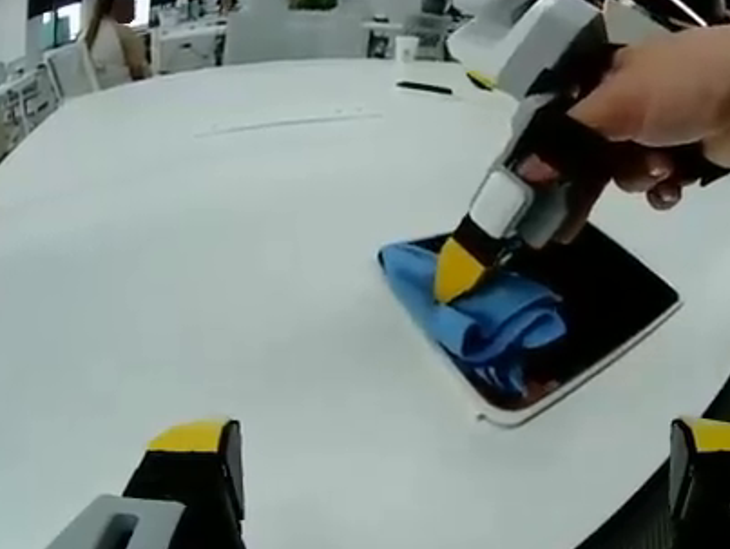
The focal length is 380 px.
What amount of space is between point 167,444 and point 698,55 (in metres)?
0.24

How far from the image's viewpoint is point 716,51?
0.09 meters

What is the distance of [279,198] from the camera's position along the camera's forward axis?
40.0 cm

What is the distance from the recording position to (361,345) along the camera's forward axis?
0.24 meters

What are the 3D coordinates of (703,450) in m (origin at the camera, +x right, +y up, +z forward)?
(0.083, -0.047, 0.061)

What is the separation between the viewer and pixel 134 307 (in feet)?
0.86

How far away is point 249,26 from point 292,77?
2.084 feet

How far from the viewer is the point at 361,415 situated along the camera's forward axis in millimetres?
201

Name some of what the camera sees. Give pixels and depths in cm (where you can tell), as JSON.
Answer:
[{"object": "mirror", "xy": [609, 314]}, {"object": "cloth", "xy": [473, 314], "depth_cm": 20.9}]

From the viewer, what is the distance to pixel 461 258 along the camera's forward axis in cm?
20.4

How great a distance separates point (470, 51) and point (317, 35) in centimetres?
153.1

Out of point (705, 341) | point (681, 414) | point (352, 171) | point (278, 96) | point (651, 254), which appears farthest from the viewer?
point (278, 96)

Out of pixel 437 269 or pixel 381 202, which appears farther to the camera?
pixel 381 202

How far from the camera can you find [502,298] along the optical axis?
20.4 centimetres

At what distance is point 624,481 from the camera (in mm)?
155

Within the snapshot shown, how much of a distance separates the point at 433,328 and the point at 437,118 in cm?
58.2

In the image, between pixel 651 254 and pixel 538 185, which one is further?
pixel 651 254

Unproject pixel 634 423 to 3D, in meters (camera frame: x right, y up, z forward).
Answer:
(0.164, -0.096, 0.184)
